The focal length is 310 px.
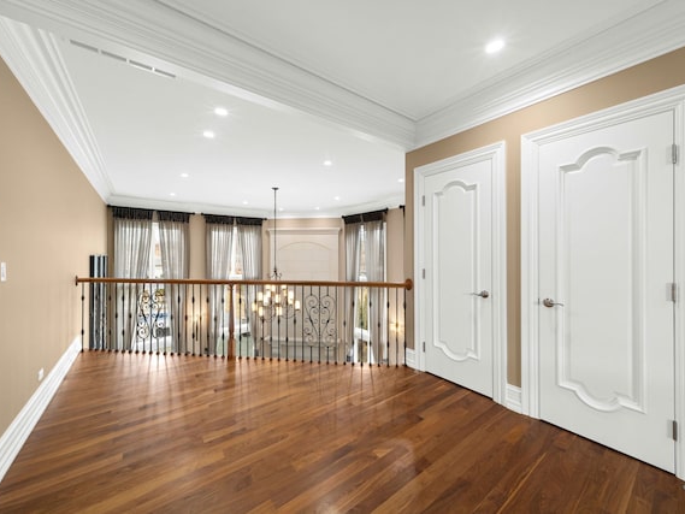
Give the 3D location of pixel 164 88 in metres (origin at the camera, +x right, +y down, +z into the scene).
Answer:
(-1.47, -1.39, 2.61)

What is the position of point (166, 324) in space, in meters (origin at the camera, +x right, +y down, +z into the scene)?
(-4.06, 1.56, 7.30)

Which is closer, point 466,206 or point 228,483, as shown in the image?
point 228,483

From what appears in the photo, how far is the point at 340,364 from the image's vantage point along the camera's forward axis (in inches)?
139

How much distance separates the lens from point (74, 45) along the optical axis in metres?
2.09

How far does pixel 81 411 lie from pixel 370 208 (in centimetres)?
603

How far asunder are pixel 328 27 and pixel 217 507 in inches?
108

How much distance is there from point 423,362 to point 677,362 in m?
1.91

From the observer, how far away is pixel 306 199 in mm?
7032

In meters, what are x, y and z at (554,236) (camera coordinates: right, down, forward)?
(1.53, -0.15, 2.22)

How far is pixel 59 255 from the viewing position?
3272 millimetres

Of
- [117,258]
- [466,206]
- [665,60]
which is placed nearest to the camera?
[665,60]

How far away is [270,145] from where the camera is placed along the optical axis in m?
3.85

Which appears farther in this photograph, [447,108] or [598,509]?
[447,108]

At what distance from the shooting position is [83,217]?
442 cm

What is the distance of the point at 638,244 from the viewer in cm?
185

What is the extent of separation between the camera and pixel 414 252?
10.9ft

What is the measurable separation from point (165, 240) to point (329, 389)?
598 cm

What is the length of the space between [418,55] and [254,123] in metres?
1.78

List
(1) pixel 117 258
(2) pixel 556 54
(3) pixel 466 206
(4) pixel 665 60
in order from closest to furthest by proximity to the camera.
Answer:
(4) pixel 665 60 → (2) pixel 556 54 → (3) pixel 466 206 → (1) pixel 117 258

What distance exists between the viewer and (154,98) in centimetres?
277

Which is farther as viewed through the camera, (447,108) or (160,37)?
(447,108)

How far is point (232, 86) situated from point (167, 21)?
46 centimetres
